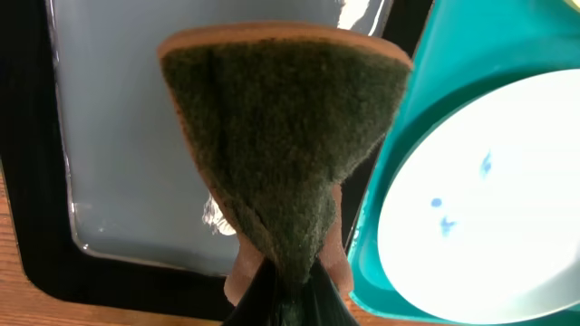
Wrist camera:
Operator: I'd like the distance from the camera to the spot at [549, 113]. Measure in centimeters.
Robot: Approximately 16.9 cm.
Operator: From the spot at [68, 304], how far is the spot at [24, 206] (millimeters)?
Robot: Approximately 133 mm.
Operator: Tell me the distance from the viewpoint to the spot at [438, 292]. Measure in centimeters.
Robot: Approximately 22.5 cm.
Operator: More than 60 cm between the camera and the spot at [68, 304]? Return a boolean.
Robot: False
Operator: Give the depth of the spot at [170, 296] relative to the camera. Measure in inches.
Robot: Approximately 8.0 in.
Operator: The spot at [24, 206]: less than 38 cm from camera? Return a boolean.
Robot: True
